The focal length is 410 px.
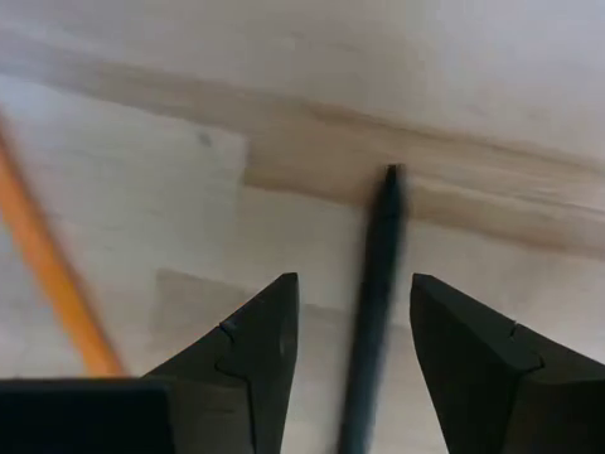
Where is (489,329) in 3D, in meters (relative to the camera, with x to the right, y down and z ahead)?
(0.034, 0.019, 0.072)

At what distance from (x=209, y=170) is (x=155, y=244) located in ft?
0.091

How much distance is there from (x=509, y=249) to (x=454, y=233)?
0.015m

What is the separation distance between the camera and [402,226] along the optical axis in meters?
0.107

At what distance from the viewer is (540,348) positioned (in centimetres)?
6.5

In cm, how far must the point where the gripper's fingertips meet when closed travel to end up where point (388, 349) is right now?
2.4

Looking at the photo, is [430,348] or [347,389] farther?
[347,389]

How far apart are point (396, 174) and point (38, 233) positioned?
10.0 cm

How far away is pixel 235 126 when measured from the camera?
10.4cm

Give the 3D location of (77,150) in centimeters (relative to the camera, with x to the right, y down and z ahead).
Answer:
(-5.9, -2.0, 11.1)

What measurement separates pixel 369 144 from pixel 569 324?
0.075 meters

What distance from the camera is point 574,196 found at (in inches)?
3.87

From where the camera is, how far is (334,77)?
0.097m

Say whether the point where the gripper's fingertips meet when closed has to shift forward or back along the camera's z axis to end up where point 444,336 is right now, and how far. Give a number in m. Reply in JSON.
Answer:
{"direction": "back", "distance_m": 0.025}

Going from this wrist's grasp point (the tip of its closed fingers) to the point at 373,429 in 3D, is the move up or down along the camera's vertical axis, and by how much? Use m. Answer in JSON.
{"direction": "down", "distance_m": 0.047}

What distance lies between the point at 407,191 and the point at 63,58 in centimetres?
9.2

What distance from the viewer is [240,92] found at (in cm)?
10.1

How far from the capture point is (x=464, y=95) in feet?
0.308

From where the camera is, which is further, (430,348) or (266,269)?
(266,269)

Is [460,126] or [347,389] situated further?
[347,389]

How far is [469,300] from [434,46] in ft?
0.189

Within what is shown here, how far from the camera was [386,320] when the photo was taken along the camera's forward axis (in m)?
0.117

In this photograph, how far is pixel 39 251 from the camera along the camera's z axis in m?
0.120

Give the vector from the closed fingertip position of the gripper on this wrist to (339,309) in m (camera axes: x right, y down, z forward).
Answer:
(-0.005, 0.006, 0.009)

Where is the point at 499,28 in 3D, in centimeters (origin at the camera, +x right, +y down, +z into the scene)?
(4.4, -4.4, 8.8)
